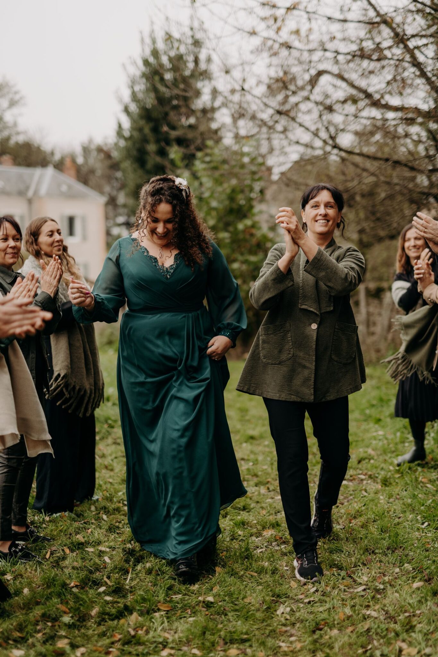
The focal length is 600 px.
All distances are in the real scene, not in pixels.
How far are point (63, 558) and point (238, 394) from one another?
22.0 feet

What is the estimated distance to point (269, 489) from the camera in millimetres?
5367

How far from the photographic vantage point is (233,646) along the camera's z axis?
288 cm

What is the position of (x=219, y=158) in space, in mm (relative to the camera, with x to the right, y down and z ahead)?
(0, -3592, 12688)

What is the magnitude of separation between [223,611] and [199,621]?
0.20 metres

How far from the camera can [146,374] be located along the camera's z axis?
12.6 feet

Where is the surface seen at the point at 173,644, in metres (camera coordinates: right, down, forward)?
(-0.22, 1.52, 2.88)

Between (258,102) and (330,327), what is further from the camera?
(258,102)

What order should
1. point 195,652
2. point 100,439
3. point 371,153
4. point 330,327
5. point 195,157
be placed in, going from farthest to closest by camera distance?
point 195,157 → point 371,153 → point 100,439 → point 330,327 → point 195,652

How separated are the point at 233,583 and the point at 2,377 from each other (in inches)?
69.2

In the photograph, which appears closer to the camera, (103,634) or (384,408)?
(103,634)

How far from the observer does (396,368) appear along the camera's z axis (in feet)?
18.3

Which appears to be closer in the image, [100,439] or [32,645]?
[32,645]

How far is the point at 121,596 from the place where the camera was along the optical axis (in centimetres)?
334

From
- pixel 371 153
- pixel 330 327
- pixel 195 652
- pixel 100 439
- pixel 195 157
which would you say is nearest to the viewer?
pixel 195 652

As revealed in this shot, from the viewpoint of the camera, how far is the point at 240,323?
4102mm

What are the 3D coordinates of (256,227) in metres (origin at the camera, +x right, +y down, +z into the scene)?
(0.86, -2.32, 13.79)

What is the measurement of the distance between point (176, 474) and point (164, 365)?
2.24 feet

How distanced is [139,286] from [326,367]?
1.28 m

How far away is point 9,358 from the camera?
3.40 meters

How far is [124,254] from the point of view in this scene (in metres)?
3.92

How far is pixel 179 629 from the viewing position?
2.99 metres

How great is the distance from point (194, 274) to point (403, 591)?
222 centimetres
